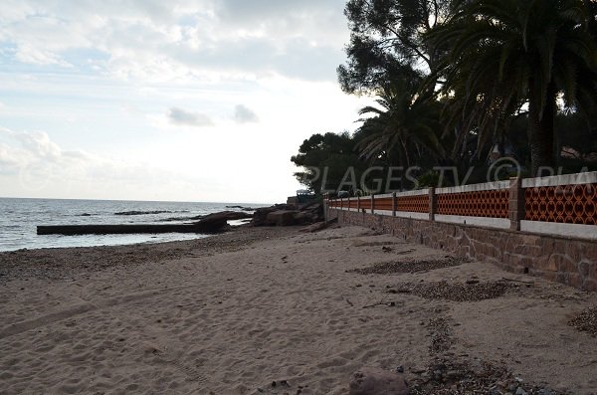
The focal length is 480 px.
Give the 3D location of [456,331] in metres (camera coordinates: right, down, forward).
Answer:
(1.78, 1.52, 5.43)

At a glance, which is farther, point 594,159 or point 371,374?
point 594,159

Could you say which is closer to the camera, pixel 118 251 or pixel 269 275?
pixel 269 275

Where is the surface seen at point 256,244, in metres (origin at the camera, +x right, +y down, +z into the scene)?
(-2.03, 2.25, 23.14)

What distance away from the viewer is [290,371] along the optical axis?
4.80 m

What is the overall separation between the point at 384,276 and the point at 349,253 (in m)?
4.05

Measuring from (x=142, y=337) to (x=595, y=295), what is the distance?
571 cm

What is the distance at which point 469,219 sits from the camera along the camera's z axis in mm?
10328

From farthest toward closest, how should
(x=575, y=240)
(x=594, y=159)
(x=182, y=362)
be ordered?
(x=594, y=159) > (x=575, y=240) > (x=182, y=362)

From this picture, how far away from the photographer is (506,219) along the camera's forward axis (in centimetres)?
855

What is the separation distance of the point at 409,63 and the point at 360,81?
3.19 m

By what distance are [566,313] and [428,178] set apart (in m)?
14.7

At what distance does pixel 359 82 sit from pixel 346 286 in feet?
79.0

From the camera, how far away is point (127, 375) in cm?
498

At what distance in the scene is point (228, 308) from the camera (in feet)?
24.9

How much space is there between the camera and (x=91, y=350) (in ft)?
19.0

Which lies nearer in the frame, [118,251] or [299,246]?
[299,246]

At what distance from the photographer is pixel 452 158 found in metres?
27.8

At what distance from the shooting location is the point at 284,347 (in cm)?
556

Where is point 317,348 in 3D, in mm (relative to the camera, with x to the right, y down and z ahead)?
(218, 1702, 5414)

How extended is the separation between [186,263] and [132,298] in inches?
219

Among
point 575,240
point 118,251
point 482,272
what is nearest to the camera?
point 575,240

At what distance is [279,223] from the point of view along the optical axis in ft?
129
